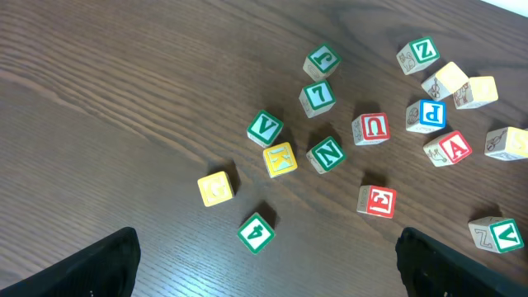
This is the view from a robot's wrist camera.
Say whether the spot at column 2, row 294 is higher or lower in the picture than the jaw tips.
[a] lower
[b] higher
[a]
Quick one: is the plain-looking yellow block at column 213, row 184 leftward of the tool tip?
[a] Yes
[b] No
[a]
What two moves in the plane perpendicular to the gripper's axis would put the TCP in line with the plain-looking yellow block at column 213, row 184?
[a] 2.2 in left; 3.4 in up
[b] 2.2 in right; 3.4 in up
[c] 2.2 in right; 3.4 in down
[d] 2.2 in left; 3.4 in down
[d]
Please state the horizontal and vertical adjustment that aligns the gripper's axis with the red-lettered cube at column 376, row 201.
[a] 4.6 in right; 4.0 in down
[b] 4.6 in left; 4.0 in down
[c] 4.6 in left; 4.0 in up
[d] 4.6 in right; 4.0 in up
[a]
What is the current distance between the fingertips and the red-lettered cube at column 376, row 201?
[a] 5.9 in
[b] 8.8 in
[b]
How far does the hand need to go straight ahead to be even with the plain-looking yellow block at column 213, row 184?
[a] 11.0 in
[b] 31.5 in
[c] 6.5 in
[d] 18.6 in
[c]
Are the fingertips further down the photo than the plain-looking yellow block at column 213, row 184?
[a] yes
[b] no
[a]
